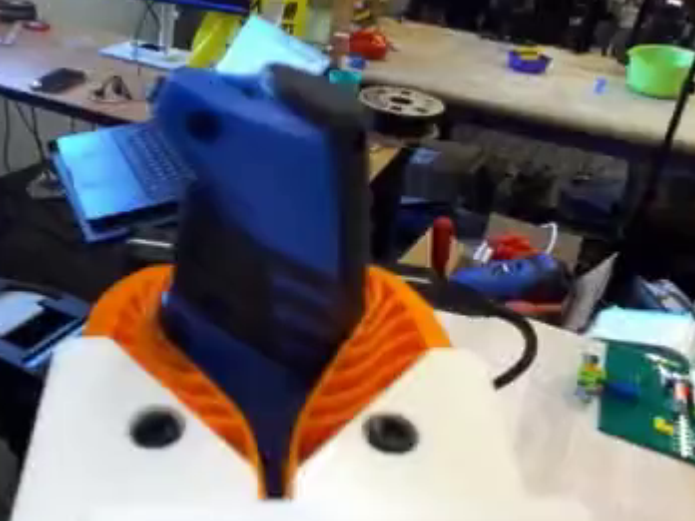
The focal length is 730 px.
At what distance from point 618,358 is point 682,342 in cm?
11.2

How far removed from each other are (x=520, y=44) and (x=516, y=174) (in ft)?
1.685

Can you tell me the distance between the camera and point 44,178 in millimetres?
2974

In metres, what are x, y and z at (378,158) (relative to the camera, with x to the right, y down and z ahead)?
(0.064, -0.220, 1.580)

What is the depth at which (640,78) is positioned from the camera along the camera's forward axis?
2361mm

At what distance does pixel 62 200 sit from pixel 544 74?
1.884 metres

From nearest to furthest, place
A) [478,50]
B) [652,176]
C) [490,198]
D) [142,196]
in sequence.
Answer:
1. [142,196]
2. [652,176]
3. [478,50]
4. [490,198]

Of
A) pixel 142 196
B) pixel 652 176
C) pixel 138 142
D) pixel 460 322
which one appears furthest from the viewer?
pixel 652 176

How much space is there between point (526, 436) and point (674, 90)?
1943 mm

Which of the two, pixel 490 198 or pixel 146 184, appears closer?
pixel 146 184

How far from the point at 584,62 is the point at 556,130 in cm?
72.3

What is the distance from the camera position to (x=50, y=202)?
2.847 metres

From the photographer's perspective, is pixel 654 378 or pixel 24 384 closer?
pixel 24 384

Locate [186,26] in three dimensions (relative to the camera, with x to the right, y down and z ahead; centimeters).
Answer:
(-47.7, -69.7, 210.4)

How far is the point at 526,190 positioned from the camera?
3.008m

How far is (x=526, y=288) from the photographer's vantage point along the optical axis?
1050 mm

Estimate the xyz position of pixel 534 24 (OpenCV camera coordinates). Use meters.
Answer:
(0.699, -0.896, 2.843)

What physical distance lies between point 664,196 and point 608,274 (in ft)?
5.227

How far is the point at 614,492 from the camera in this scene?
0.658 m

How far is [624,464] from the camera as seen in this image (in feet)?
2.265

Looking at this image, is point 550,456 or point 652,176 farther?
point 652,176

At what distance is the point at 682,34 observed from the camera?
8.898 ft

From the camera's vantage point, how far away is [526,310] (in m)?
1.019
